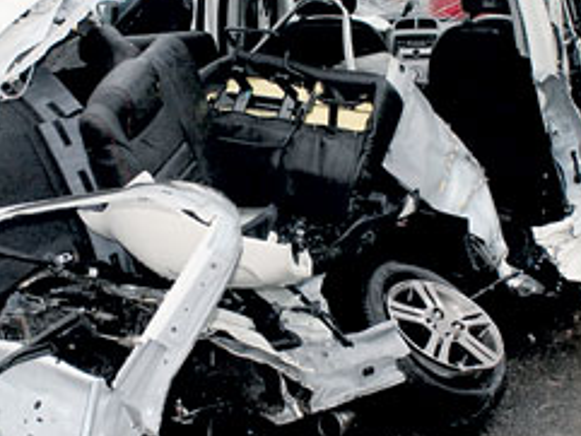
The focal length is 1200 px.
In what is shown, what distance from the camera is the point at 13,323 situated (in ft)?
12.3

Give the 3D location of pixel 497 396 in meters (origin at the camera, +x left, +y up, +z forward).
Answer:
(-0.75, -0.65, 4.39)

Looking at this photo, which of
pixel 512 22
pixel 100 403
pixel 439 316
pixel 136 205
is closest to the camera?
pixel 100 403

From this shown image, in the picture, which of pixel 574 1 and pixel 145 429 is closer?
pixel 145 429

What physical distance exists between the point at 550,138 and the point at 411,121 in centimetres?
92

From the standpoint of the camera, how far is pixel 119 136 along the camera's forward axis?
12.0 feet

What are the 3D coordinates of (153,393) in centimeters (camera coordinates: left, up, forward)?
(31, -39, 265)

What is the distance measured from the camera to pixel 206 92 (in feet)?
14.9

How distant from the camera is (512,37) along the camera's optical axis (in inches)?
220

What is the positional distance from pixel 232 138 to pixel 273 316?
2.85 feet

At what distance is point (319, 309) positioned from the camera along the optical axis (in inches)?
158

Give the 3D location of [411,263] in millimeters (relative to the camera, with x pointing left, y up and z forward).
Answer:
(-524, -201, 5275)

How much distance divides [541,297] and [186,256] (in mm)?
2656

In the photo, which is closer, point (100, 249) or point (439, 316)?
point (100, 249)

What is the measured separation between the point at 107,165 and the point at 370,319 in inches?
49.0

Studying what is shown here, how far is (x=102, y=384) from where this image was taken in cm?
253

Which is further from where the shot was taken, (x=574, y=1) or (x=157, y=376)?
(x=574, y=1)

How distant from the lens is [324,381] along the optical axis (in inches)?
155

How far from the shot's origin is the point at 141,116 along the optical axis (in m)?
3.88

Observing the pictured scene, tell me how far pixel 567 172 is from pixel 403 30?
241cm

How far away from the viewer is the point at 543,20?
527 centimetres

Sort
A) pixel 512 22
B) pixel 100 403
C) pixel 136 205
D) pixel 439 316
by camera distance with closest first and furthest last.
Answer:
1. pixel 100 403
2. pixel 136 205
3. pixel 439 316
4. pixel 512 22

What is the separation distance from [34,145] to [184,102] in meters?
0.70
